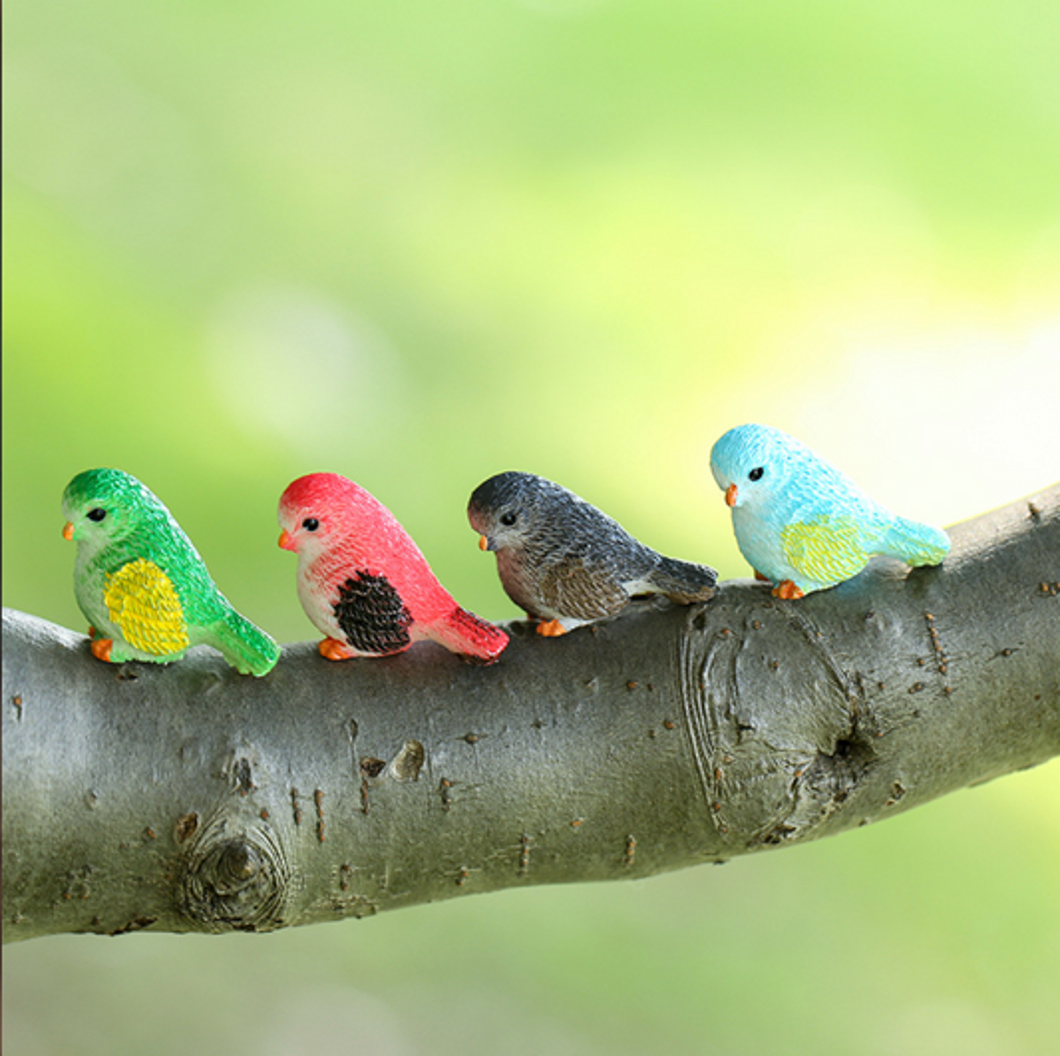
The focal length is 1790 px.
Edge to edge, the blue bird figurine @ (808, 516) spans 2 cm.
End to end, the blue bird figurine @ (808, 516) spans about 4 cm.
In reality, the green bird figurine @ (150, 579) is 2 cm wide.
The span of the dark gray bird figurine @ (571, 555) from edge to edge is 2 cm.
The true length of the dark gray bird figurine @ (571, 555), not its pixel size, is 4 cm.
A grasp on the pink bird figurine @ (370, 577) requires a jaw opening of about 2 cm.
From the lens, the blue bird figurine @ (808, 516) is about 25 cm away.
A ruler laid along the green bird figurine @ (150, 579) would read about 4 cm.
